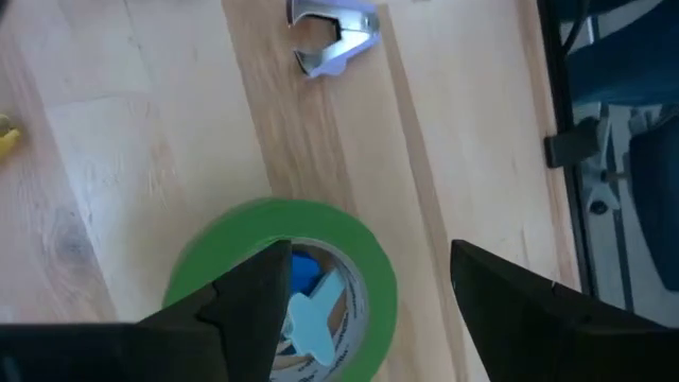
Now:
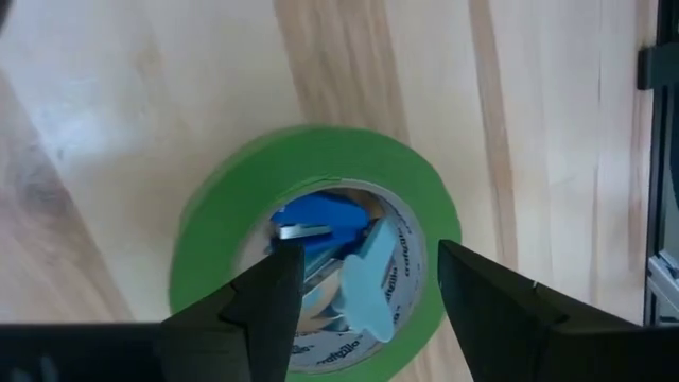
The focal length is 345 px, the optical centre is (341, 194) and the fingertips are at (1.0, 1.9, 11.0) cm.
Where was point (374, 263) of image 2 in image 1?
[322, 303]
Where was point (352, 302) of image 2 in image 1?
[298, 330]
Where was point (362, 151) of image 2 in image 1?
[314, 217]
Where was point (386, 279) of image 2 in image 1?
[339, 322]
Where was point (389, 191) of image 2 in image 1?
[336, 248]
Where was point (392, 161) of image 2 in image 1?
[337, 226]
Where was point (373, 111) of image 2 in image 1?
[327, 189]
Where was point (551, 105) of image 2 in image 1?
[475, 183]
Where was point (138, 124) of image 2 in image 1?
[149, 196]
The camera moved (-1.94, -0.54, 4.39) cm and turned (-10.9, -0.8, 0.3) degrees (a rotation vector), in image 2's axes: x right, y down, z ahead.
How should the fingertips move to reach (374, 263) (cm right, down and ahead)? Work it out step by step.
Same point in image 1: (322, 303)
Lens distortion: small
Corrected for the turn = (322, 303) rotated by (10.9, 0.8, -0.3) degrees = (328, 234)
Shift in x = 328 - 374 = -46 px
Pixels from centre = 328 - 341 = -13 px
Depth = (focal length * move right - pixels from centre * move ahead) / shift = (345 * (-1.94) - (-13) * 4.39) / (-46) = (-669.3 - (-57.07)) / (-46) = -612.23 / (-46) = 13.3 cm
Right of the camera = (x - centre x) * depth / focal length = (374 - 341) * 13.3 / 345 = 1.3 cm
Down from the camera = (y - centre y) * depth / focal length = (263 - 194) * 13.3 / 345 = 2.7 cm
From the fingertips = (right, down, depth) - fingertips = (1.3, 2.7, 13.3) - (1.0, 1.9, 11.0) = (0.3, 0.8, 2.3) cm
Between the fingers? no
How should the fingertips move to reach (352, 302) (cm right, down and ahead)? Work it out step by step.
Same point in image 1: (298, 330)
Lens distortion: small
Corrected for the turn = (298, 330) rotated by (10.9, 0.8, -0.3) degrees = (306, 259)
Shift in x = 306 - 352 = -46 px
Pixels from centre = 306 - 341 = -35 px
Depth = (focal length * move right - pixels from centre * move ahead) / shift = (345 * (-1.94) - (-35) * 4.39) / (-46) = (-669.3 - (-153.65)) / (-46) = -515.65 / (-46) = 11.2 cm
Right of the camera = (x - centre x) * depth / focal length = (352 - 341) * 11.2 / 345 = 0.4 cm
Down from the camera = (y - centre y) * depth / focal length = (302 - 194) * 11.2 / 345 = 3.5 cm
From the fingertips = (right, down, depth) - fingertips = (0.4, 3.5, 11.2) - (1.0, 1.9, 11.0) = (-0.6, 1.6, 0.2) cm
Between the fingers? maybe
